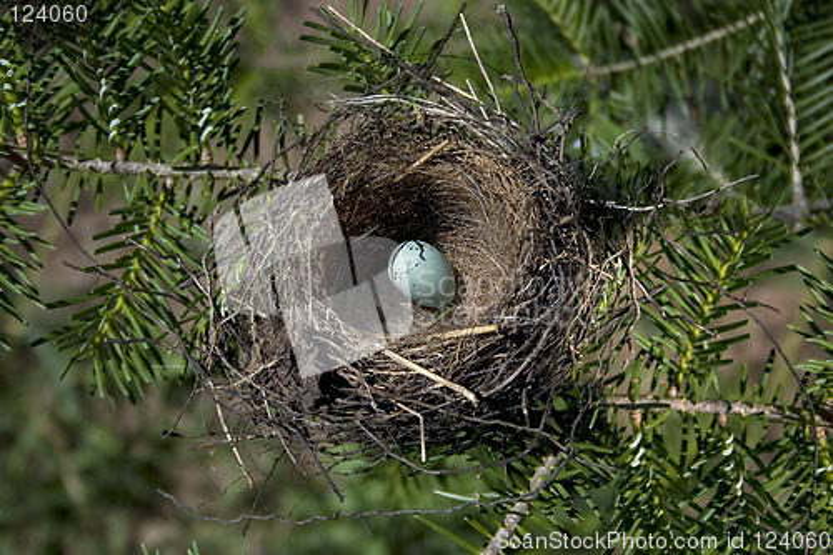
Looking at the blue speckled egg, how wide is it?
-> 20 mm
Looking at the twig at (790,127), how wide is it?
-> 3 mm
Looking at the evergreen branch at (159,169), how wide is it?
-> 4 mm
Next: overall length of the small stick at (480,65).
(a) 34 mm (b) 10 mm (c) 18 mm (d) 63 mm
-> (a) 34 mm
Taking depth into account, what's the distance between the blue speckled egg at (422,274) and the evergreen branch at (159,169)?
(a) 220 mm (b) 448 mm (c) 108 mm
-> (c) 108 mm
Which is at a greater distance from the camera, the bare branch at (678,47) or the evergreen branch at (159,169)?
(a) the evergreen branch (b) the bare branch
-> (b) the bare branch
